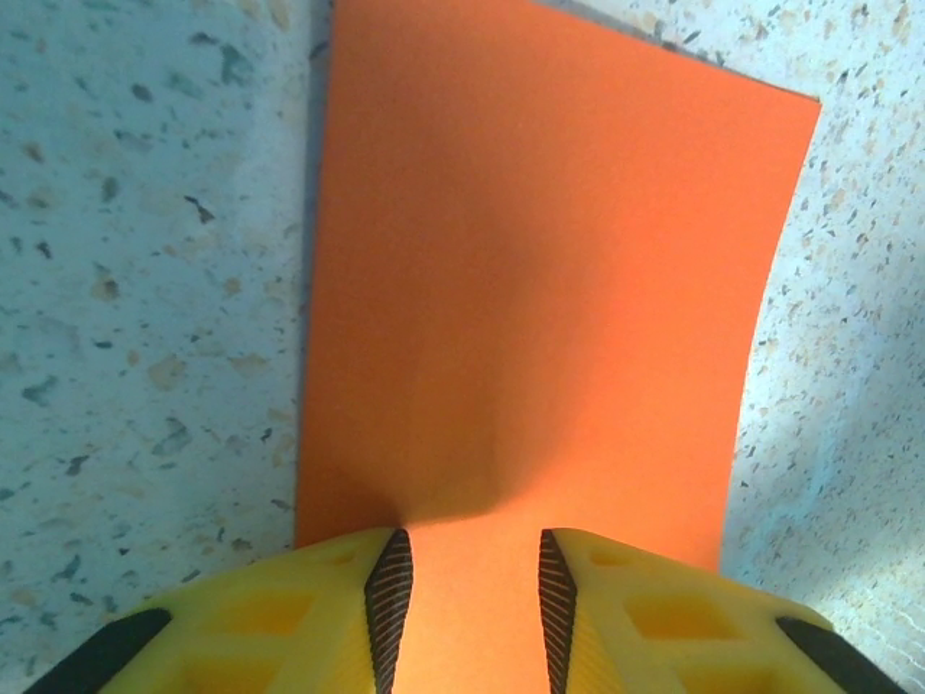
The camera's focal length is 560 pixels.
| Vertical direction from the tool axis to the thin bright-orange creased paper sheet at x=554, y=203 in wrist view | up |
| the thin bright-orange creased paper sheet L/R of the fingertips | right |
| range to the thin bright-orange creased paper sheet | 3.3 inches |
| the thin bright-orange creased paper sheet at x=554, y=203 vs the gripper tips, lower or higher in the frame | higher |
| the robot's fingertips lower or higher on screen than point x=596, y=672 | higher |
